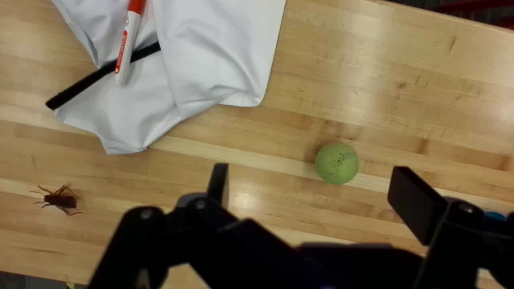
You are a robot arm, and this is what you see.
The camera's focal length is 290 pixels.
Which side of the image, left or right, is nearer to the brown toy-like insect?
left
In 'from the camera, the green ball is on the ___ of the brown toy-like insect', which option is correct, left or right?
right
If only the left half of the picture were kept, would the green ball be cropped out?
yes
